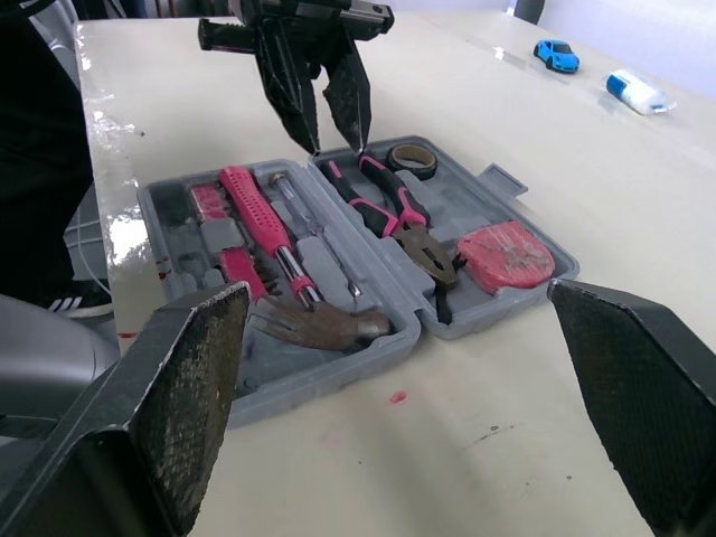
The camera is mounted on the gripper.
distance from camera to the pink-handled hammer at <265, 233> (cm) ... 28.2
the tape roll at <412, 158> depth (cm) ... 37.1
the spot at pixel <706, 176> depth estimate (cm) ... 40.8
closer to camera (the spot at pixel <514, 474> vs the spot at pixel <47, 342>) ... spot at pixel <514, 474>
